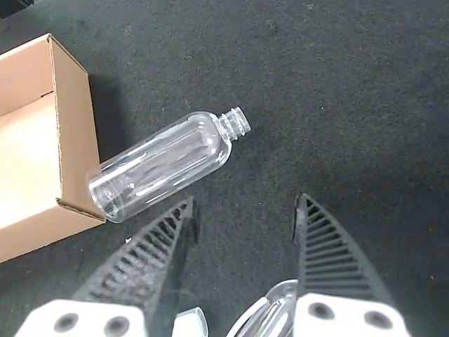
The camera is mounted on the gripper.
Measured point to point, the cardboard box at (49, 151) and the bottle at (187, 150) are 148 millimetres apart.
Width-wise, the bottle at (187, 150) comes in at 40 millimetres.
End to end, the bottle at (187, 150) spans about 109 millimetres.
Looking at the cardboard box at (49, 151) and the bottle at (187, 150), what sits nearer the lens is the bottle.
